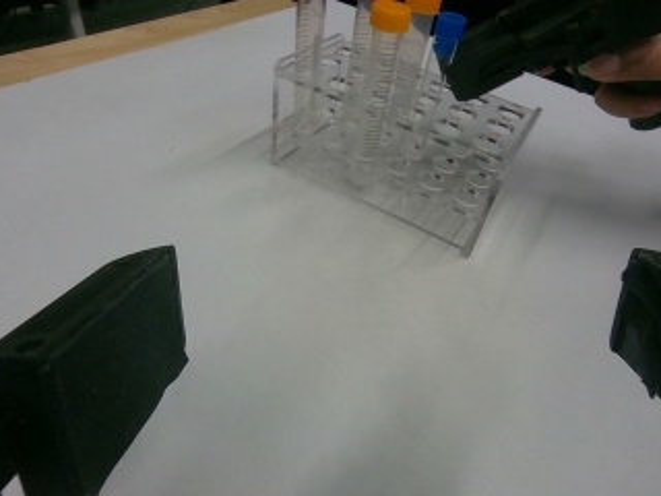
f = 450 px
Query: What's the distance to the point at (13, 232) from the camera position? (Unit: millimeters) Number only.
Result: 255
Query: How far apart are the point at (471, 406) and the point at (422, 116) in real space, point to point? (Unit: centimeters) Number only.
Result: 16.2
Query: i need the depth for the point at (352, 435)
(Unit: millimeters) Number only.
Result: 193
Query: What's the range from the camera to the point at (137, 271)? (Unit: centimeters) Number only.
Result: 7.8
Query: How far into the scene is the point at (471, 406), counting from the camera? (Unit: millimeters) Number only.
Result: 208
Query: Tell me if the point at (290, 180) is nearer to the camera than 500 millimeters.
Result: Yes.
